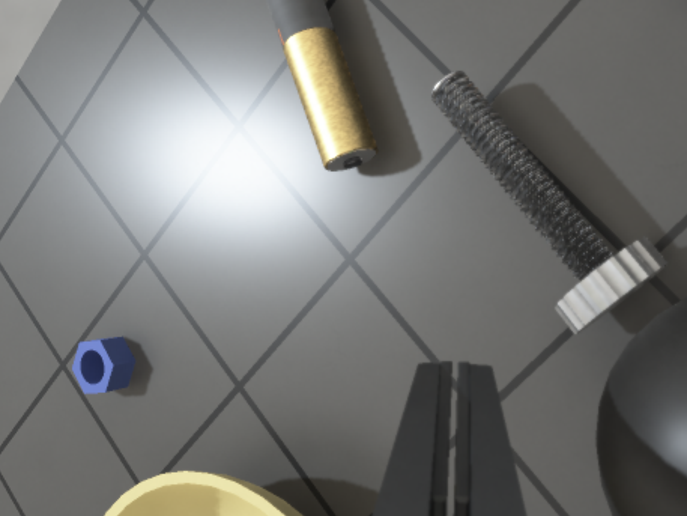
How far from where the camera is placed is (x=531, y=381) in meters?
0.155

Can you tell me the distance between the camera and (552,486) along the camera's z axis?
6.04 inches

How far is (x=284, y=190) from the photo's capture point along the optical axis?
193 millimetres

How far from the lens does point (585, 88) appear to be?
14.6cm

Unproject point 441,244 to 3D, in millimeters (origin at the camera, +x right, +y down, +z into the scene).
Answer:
(25, -3, 167)

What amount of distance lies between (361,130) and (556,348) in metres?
0.071

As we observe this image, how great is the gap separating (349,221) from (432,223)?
0.024 m

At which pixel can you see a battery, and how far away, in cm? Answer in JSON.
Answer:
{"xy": [319, 71], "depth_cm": 16.9}

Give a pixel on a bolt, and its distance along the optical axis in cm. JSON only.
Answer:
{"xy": [547, 208], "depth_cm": 13.6}

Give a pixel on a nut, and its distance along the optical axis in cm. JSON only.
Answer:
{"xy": [115, 364], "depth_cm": 22.0}

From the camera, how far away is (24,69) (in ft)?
0.825

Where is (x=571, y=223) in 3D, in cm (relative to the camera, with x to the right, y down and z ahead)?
(4.7, -0.7, 13.5)

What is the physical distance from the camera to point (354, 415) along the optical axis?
0.183m

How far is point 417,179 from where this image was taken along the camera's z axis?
170 millimetres

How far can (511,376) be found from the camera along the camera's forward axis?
0.519 feet
